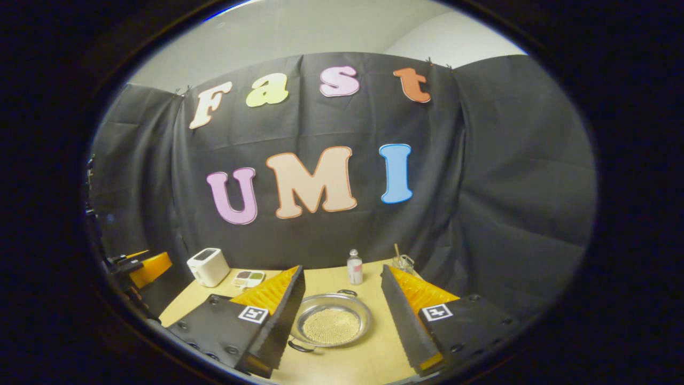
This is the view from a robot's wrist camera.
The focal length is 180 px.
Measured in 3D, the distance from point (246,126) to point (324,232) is 70.2 cm.
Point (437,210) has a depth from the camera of 89.5 cm.
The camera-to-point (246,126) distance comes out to 67.3 cm.
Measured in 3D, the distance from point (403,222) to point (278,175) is 68.6 cm.
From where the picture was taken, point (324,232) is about 80.1 cm away.
